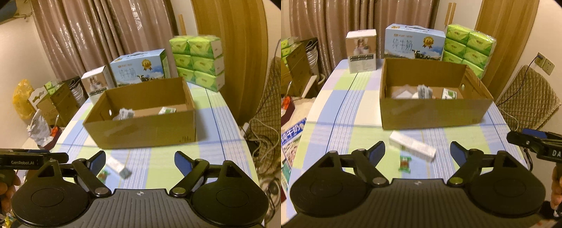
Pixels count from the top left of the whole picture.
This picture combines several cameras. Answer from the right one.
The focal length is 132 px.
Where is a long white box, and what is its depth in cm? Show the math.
Position in the image: (413, 146)
Edges: (389, 136), (434, 156)
Size in pixels = sqrt((434 - 389)**2 + (156 - 136)**2) = 49 px
True size ~ 12.7 cm
Distance = focal length * true size / size in pixels = 132 * 12.7 / 49 = 34.2 cm
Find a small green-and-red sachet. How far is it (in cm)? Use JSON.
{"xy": [405, 162], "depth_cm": 31.2}
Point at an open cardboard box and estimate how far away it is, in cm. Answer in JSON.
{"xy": [434, 112], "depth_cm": 35.1}
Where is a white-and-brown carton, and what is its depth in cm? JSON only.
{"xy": [362, 50], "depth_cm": 49.0}
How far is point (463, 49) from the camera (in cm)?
61.3
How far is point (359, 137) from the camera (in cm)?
35.0
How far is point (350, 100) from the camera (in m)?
0.439
